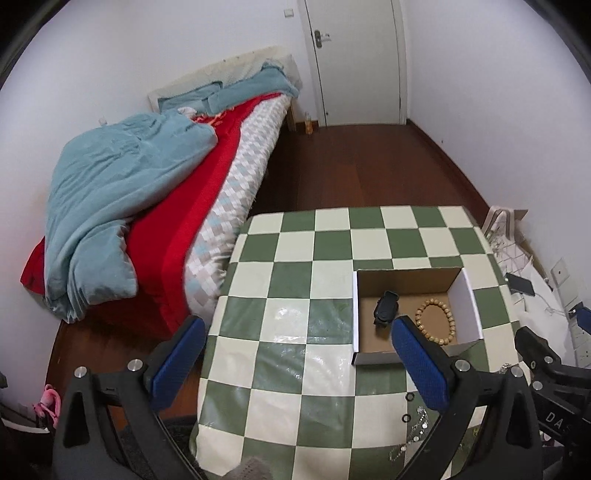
Pick the farther one: point column 181, row 304 or point column 318, row 312.
=> point column 181, row 304
does point column 242, row 127 sit further than 200 cm away from the lens
True or false?
=> false
In three-dimensional space, how far apart are point column 309, row 317 and point column 392, row 96 in centimeters?
=> 230.6
